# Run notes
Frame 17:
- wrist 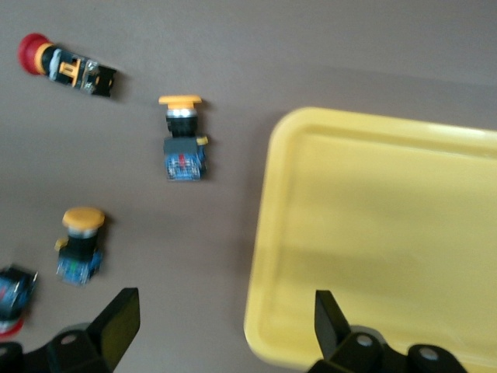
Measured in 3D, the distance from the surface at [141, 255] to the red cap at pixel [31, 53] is 221 millimetres.
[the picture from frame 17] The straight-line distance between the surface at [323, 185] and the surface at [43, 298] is 357 millimetres.
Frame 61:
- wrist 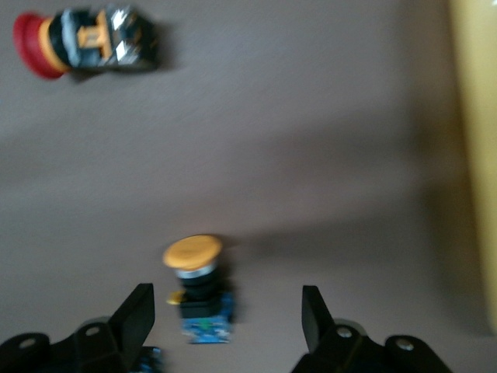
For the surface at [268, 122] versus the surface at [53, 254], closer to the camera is the surface at [268, 122].
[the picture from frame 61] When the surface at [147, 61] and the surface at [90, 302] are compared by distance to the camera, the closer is the surface at [147, 61].
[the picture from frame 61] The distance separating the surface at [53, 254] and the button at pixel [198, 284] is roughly 141 millimetres.
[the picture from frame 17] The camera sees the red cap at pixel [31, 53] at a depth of 266 millimetres.
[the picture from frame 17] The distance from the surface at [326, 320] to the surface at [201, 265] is 226 millimetres.
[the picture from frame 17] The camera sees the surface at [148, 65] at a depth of 291 millimetres.
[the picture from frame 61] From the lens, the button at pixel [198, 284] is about 209 millimetres away.
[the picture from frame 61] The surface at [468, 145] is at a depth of 192 millimetres.
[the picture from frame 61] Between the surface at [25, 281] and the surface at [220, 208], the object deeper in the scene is the surface at [25, 281].
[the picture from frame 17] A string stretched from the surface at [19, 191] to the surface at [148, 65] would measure 206 millimetres.
